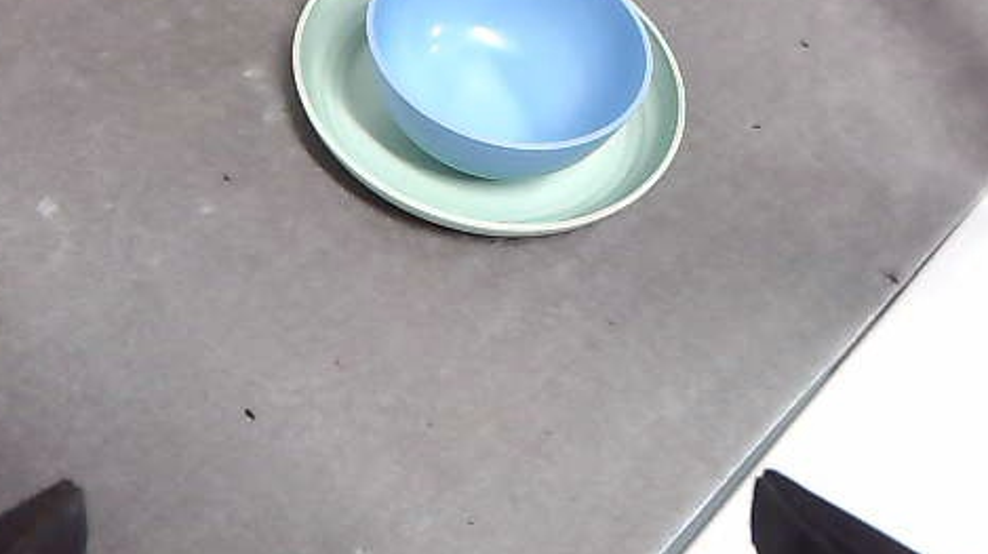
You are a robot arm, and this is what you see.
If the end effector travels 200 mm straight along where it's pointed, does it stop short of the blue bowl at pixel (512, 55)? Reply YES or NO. YES
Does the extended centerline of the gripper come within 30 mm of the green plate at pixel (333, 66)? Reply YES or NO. NO
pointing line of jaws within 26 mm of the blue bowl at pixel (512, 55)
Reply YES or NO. NO
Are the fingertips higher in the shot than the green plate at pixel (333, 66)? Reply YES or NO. NO
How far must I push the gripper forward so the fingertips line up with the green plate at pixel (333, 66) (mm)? 389 mm
